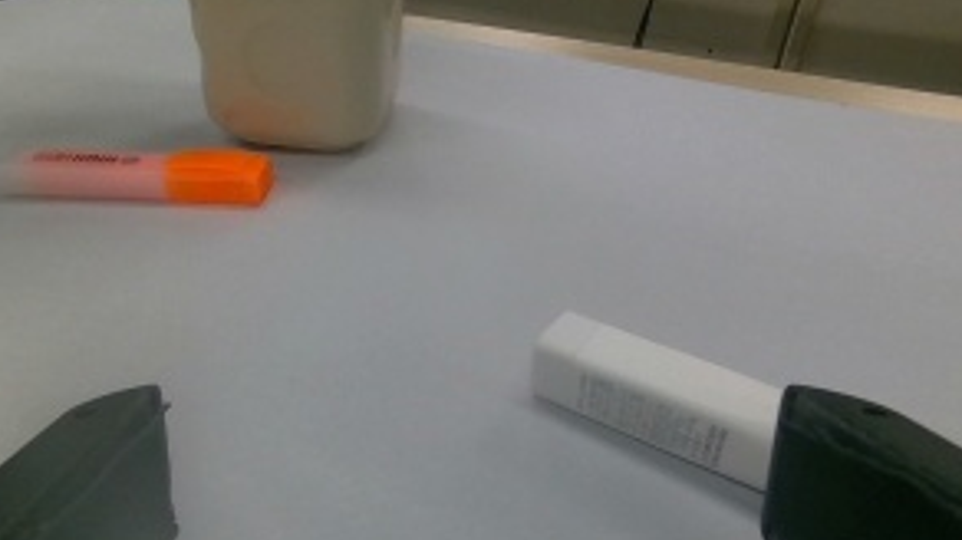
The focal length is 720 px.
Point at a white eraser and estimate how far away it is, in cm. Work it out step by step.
Position in the image: (673, 400)
Opposite edges: (640, 440), (676, 352)
Span in the image = √((676 - 640)² + (440 - 352)²) = 95 px
True span ≈ 2.4 cm
Depth = focal length · true span / span in the image = 720 · 2.4 / 95 = 18.2 cm
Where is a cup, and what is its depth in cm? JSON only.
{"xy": [294, 34], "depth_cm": 27.8}
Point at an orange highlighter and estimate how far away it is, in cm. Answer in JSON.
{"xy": [192, 176], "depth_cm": 28.9}
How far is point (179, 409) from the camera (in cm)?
20.5
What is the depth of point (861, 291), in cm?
23.6
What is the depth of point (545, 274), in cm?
24.9
